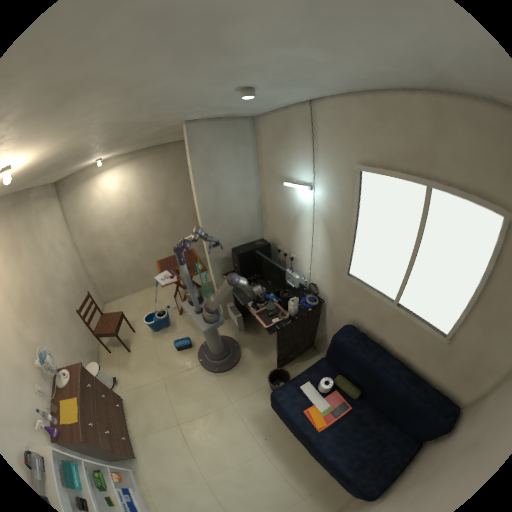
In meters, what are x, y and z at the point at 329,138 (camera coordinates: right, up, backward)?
(0.503, 0.804, -1.101)

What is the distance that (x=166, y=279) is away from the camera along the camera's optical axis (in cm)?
237.9

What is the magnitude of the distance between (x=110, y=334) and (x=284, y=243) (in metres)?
2.488

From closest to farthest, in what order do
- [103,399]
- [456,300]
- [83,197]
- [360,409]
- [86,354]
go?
[456,300]
[360,409]
[103,399]
[86,354]
[83,197]

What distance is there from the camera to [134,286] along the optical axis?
3248 mm

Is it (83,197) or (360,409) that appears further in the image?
(83,197)

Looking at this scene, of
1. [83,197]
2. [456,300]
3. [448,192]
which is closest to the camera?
[448,192]

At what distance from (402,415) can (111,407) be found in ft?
8.499

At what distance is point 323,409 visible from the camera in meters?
1.114

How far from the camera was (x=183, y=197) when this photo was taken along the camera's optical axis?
313.8cm

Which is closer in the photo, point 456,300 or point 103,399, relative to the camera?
point 456,300

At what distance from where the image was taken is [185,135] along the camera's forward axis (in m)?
1.504

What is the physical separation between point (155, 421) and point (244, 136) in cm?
315.2

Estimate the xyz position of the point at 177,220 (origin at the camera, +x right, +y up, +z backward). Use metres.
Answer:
(-1.401, 0.634, -3.249)

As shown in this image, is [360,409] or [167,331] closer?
[360,409]

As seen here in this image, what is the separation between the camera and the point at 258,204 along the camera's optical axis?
7.144 feet

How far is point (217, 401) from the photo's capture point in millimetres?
1614

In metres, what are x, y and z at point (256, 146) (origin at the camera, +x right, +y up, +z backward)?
(0.005, 1.171, -1.860)

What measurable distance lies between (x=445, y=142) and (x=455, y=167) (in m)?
0.128

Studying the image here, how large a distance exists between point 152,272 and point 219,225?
2164 millimetres

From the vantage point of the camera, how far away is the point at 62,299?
1.594 metres

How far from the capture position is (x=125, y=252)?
293.3cm

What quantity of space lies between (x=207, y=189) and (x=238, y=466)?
2.666m
